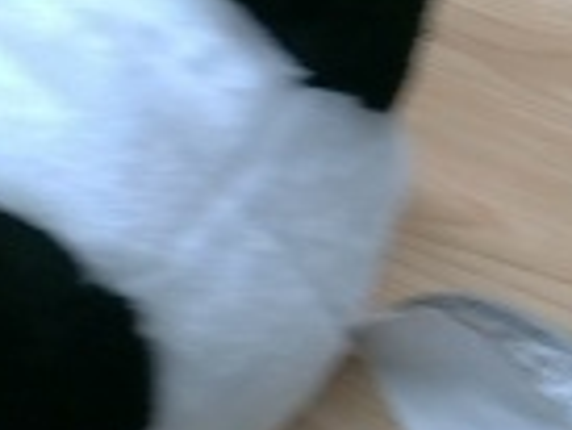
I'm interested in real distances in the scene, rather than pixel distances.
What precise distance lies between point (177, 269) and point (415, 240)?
10.0 centimetres

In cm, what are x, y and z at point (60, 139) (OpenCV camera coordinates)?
(-3.8, -1.3, 15.1)

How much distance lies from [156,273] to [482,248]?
10.9 cm

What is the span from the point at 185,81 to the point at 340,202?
0.137 feet

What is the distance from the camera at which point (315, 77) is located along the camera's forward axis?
0.574 feet

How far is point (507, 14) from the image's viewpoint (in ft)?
0.95

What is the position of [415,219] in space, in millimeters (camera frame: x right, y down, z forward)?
(34, 1, 247)

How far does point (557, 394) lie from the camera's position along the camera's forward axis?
21.0cm

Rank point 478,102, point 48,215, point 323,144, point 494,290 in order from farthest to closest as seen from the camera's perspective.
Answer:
point 478,102
point 494,290
point 323,144
point 48,215

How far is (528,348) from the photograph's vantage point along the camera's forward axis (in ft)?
0.72

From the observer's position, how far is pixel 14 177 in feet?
0.48

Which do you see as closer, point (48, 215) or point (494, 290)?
point (48, 215)

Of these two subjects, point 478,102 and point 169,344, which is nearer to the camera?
point 169,344

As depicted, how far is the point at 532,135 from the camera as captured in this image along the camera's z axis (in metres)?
0.26

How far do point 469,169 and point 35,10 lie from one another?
13.6 centimetres

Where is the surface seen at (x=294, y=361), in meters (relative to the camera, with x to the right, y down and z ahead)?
(0.001, 0.029, 0.181)

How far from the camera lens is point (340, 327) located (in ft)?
0.63

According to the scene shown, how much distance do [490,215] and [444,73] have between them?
5.5 centimetres

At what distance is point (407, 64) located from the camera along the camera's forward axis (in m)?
0.19

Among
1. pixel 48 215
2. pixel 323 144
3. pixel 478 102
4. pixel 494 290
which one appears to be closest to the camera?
pixel 48 215

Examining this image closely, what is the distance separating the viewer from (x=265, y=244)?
171 millimetres

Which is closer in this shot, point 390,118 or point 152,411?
point 152,411

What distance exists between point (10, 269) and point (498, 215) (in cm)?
14.6
